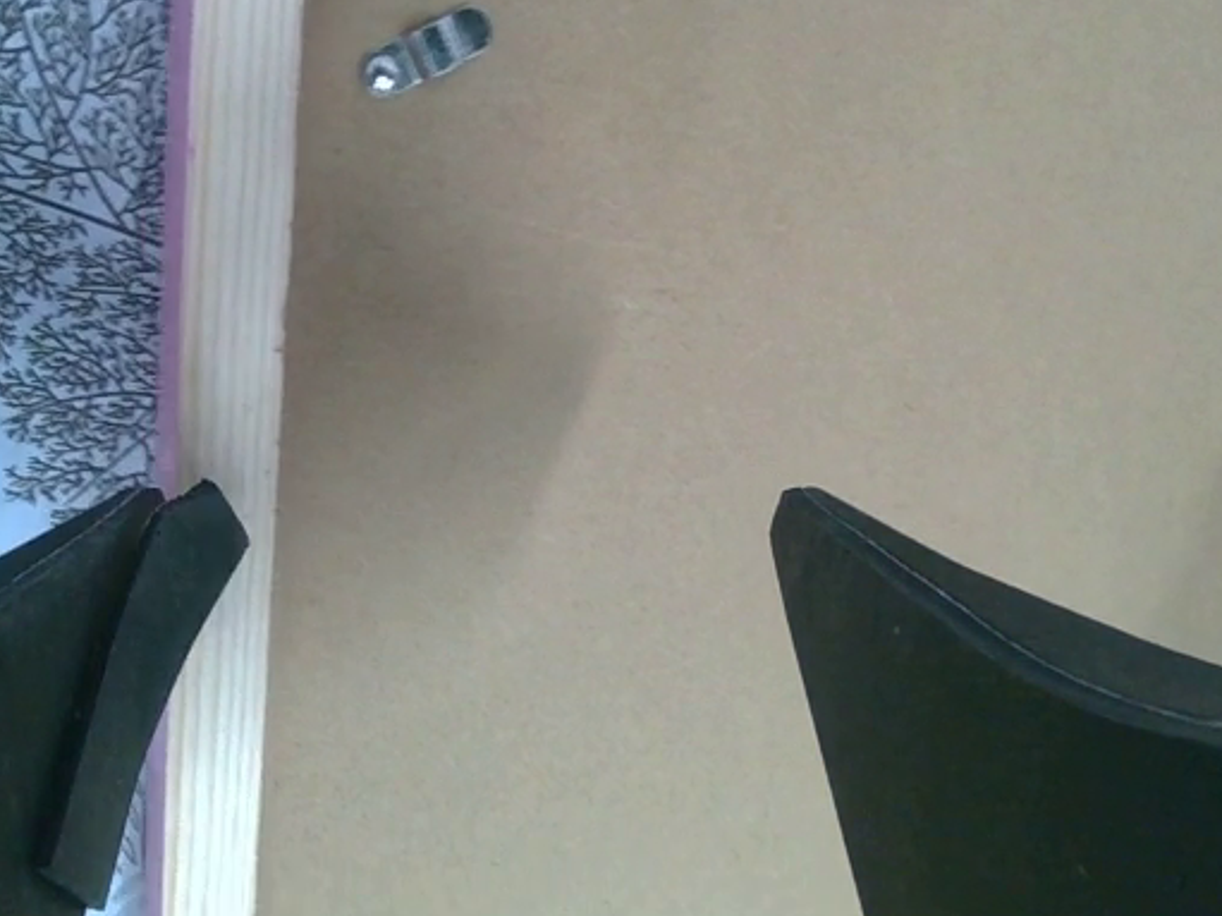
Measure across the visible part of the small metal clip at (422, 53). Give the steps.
Physical size ~ 2.4 cm
Endpoints: (365, 79), (489, 25)
Size in pixels = sqrt((489 - 365)**2 + (79 - 25)**2) = 135 px
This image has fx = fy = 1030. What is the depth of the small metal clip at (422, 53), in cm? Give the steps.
Distance = focal length * physical size / size in pixels = 1030 * 2.4 / 135 = 18.3 cm
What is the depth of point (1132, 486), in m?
0.282
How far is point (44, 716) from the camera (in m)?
0.102
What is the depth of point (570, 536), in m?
0.205
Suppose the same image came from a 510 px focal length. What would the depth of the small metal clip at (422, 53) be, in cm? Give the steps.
Distance = focal length * physical size / size in pixels = 510 * 2.4 / 135 = 9.1 cm
